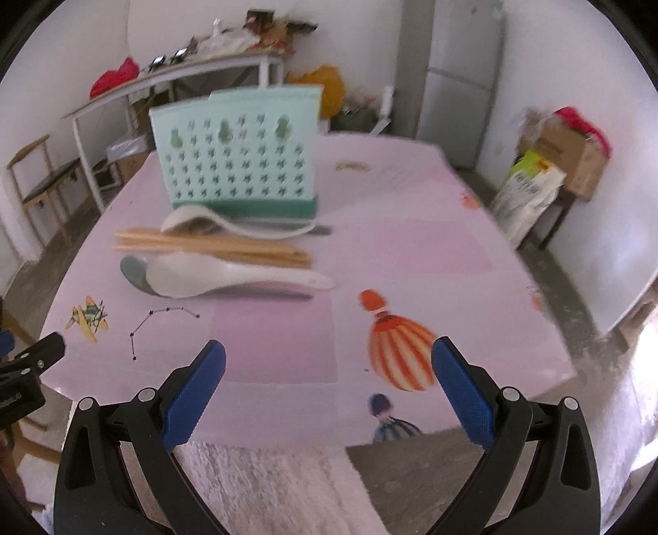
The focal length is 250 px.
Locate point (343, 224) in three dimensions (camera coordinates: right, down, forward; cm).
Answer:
(2.0, -5.4, 28.8)

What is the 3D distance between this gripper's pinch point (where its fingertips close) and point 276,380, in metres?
0.059

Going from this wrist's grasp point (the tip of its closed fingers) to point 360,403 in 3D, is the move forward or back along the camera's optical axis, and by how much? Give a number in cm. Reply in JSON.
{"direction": "forward", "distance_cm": 2.2}

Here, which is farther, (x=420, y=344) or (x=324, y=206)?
(x=324, y=206)

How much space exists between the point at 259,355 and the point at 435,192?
356 mm

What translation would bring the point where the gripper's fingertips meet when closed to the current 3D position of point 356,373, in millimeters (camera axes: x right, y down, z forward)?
(21, 34, 38)

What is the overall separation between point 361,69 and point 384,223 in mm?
2099

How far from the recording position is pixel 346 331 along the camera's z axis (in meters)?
0.190

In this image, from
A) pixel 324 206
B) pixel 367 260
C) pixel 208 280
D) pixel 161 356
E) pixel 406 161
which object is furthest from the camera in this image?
pixel 406 161

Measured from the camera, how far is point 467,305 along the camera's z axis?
0.213 metres

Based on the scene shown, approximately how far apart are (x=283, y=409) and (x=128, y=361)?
136mm

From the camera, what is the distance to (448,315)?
20.5cm

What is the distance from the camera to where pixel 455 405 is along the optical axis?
7.8 cm

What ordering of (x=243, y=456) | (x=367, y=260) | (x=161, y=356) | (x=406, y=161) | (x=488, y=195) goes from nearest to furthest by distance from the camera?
1. (x=243, y=456)
2. (x=161, y=356)
3. (x=367, y=260)
4. (x=406, y=161)
5. (x=488, y=195)

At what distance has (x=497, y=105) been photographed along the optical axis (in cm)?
129.4

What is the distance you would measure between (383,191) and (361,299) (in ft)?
0.685

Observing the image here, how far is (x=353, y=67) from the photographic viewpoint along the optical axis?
1.584 meters

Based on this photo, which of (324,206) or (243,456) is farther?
(324,206)

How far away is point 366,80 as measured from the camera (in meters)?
1.670

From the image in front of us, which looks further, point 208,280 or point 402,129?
point 402,129

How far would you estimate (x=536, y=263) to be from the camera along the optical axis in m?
1.032

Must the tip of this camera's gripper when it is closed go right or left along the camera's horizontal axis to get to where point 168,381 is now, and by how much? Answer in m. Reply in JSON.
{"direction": "left", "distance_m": 0.057}

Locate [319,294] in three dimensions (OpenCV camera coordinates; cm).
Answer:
(-0.6, 1.9, 21.5)

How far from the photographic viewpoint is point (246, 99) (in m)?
0.190

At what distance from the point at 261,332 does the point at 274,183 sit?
0.162 meters

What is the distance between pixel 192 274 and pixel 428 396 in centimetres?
23.0

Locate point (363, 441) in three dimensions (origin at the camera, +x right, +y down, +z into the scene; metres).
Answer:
(0.024, 0.107, 0.133)
